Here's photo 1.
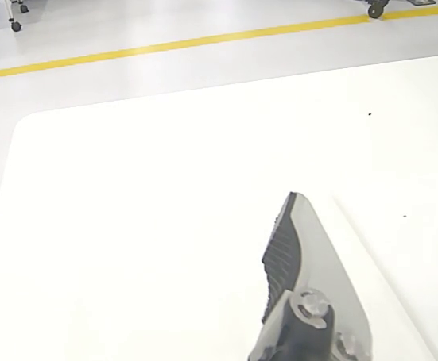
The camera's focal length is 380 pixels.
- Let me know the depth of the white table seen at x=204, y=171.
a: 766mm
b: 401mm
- b
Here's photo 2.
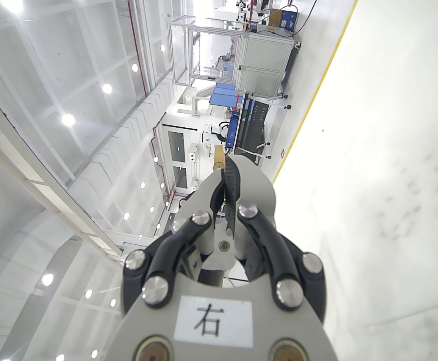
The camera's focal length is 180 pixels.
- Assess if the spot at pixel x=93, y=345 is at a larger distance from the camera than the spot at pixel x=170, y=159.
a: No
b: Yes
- a
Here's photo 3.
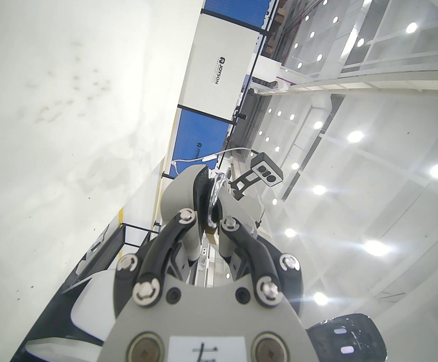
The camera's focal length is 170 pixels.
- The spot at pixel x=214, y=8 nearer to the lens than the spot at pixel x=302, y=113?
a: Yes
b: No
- a
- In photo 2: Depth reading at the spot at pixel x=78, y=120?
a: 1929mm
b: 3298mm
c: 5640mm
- b
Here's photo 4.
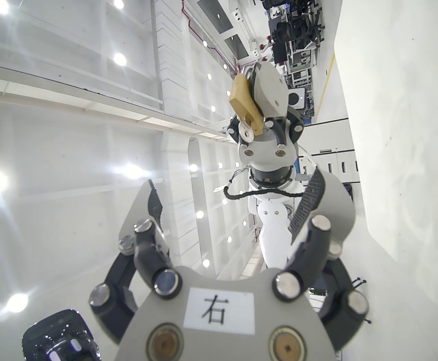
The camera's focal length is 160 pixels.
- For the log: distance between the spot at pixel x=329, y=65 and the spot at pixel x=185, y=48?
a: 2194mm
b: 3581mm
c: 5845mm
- b
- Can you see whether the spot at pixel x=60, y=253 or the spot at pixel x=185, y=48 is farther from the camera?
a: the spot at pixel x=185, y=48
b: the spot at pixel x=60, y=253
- a
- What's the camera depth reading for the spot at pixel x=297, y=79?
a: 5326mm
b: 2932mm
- a
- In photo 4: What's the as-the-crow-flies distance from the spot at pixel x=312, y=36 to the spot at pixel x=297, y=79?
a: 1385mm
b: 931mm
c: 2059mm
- c
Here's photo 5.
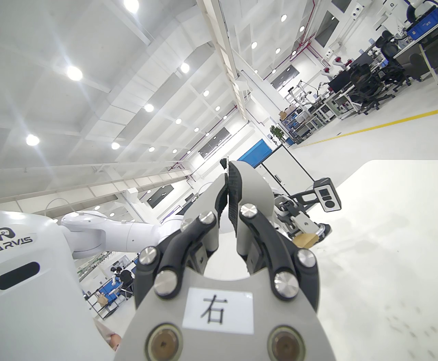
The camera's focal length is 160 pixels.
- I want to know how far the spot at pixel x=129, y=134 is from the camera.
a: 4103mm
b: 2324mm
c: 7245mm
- a
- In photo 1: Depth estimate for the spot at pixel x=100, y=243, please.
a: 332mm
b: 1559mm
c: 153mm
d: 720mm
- a
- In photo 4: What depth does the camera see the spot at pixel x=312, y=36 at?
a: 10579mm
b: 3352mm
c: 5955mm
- b
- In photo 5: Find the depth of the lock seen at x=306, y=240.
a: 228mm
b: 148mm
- a
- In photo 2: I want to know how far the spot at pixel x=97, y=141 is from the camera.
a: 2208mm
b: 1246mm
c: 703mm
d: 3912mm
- d
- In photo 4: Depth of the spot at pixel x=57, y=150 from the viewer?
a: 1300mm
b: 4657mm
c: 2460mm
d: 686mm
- c
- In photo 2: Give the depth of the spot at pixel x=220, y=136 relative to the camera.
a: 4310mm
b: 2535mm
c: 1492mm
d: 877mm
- a
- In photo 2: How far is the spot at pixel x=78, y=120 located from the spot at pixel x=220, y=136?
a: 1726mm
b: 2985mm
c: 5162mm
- b
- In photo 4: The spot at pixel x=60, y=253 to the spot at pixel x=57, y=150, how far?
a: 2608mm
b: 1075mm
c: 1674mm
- c
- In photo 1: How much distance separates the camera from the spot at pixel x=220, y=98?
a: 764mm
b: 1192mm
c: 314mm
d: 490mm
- d
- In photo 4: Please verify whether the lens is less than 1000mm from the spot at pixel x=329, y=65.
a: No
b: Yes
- a
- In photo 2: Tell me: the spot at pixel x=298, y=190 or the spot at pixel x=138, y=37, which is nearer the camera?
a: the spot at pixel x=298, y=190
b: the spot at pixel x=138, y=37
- a
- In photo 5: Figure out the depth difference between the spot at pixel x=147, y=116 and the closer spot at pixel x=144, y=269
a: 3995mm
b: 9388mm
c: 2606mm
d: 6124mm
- a
